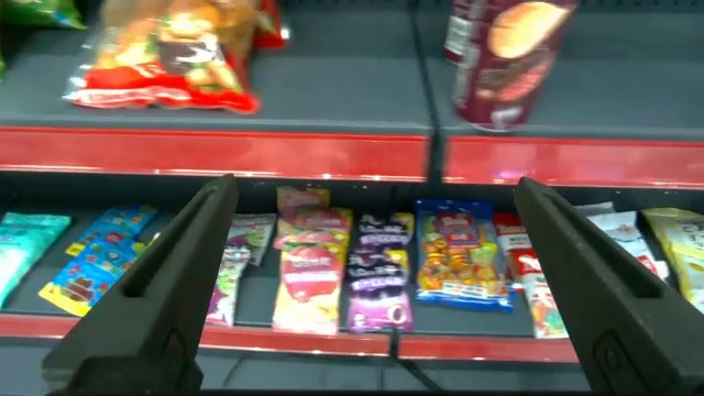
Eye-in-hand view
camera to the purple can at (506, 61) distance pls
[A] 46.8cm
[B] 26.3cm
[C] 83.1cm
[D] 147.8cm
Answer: [B]
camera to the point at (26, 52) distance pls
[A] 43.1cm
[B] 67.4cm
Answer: [A]
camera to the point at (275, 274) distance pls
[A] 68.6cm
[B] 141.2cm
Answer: [A]
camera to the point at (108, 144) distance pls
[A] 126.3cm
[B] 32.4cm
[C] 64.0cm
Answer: [B]
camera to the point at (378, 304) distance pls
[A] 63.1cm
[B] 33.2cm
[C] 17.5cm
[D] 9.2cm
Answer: [A]
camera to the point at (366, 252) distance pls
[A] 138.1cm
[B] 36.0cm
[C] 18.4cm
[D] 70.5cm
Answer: [D]
